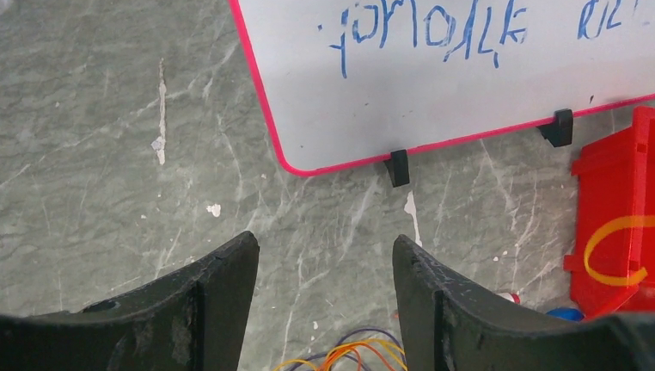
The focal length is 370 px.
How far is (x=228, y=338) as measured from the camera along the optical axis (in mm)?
110

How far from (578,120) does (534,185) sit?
0.083m

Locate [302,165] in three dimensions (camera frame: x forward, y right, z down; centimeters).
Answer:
(31.3, -2.1, -1.6)

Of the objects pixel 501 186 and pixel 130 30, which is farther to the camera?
pixel 130 30

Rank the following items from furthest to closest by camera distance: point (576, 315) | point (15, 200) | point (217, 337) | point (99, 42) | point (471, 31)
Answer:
1. point (99, 42)
2. point (15, 200)
3. point (576, 315)
4. point (471, 31)
5. point (217, 337)

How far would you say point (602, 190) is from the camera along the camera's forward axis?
30.6 cm

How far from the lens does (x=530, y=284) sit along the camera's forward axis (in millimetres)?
328

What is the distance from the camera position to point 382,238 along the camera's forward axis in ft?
1.099

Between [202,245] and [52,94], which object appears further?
[52,94]

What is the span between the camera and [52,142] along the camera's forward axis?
34.8 centimetres

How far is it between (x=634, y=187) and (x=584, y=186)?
7.1cm

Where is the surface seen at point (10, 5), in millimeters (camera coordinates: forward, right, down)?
(373, -307, -174)

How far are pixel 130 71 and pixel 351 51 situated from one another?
23.1 cm

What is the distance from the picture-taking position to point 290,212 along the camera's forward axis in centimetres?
33.8

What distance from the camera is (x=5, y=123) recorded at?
0.351m

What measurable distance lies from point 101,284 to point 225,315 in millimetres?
278

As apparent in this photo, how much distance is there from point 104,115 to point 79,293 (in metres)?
0.161

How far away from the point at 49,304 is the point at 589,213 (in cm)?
47.9

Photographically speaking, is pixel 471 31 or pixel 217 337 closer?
pixel 217 337

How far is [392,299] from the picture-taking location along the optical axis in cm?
32.5

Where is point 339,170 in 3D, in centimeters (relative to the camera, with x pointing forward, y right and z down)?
(34.6, 1.2, -1.3)

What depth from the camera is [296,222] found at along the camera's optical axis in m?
0.337

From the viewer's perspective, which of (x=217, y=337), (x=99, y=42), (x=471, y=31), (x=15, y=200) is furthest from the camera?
(x=99, y=42)
